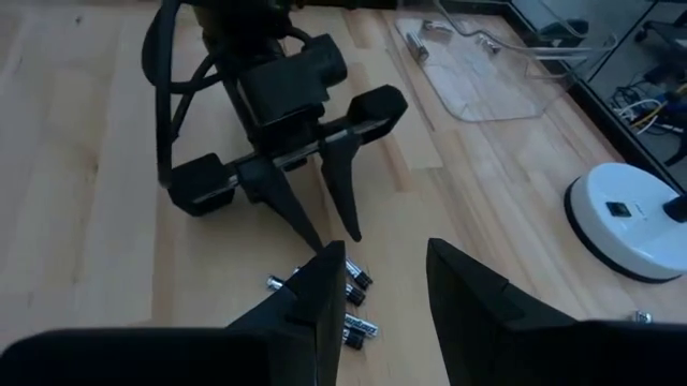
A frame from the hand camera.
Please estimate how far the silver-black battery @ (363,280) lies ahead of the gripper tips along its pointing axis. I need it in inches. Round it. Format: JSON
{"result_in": 5}
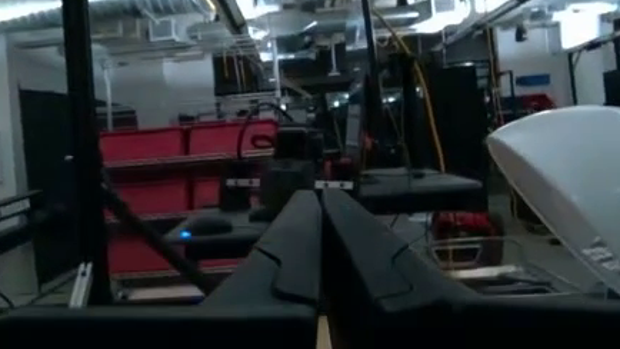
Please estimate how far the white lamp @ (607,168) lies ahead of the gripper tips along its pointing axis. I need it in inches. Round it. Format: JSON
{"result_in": 5}
